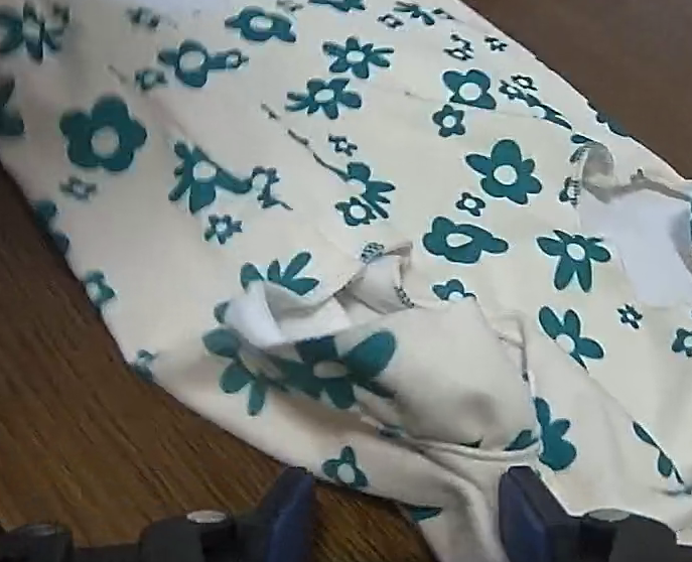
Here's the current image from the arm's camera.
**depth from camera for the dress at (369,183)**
About 29.0 cm.

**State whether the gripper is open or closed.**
Open

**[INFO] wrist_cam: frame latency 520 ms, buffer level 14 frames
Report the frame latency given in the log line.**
520 ms

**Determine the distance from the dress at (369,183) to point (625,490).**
About 15.3 cm.

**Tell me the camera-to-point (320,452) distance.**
About 19.9 cm.

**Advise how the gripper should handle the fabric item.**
Pinch a fold and lift gently

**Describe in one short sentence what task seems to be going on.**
The gripper seems to be about to grasp or arrange a piece of clothing.

